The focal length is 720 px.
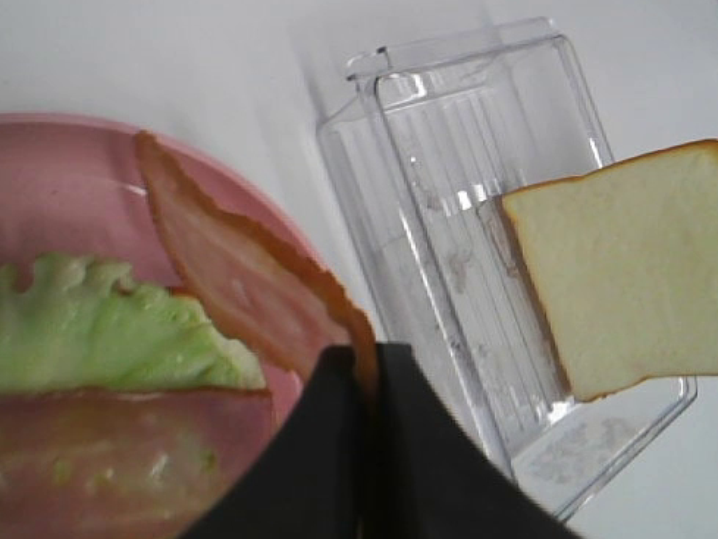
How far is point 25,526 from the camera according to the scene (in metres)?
0.201

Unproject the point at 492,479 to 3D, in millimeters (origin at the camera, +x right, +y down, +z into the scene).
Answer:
(14, 22, 81)

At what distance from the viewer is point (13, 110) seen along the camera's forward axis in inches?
9.56

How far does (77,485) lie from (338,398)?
139 mm

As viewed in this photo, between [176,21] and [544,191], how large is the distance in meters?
0.187

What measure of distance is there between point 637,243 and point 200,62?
8.24 inches

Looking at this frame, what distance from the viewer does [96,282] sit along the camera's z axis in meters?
0.227

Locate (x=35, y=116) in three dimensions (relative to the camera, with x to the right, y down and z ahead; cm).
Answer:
(-9.7, -4.6, 21.7)

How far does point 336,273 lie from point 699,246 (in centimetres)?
15.9

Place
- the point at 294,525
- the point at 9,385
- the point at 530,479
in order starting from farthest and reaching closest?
the point at 530,479, the point at 9,385, the point at 294,525

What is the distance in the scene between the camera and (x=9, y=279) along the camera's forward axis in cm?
21.3

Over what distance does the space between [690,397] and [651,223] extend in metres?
0.088

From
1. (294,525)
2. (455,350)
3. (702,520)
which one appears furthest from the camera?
(702,520)

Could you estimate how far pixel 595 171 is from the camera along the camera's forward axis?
0.340m

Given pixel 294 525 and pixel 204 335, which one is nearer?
pixel 294 525

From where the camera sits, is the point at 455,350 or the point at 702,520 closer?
the point at 455,350

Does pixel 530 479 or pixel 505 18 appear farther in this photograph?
pixel 505 18

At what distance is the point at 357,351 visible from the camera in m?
0.115

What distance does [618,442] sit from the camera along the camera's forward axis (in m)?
0.330

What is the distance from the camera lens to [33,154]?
0.744 ft

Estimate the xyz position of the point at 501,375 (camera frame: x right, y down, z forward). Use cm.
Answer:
(6.8, 5.0, 35.4)

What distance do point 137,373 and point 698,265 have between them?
23.8 cm

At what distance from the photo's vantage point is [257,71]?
0.983 ft
